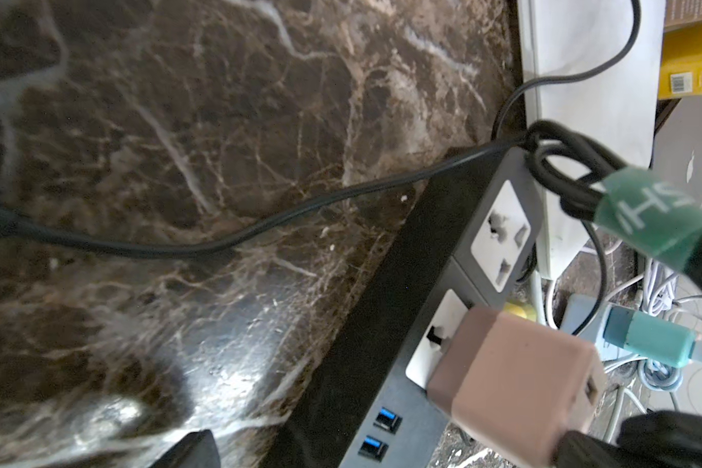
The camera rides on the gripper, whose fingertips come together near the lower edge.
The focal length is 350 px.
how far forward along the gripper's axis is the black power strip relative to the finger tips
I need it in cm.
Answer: 0.6 centimeters
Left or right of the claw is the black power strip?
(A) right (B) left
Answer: B
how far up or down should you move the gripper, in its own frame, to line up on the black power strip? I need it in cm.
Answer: down 1.6 centimeters
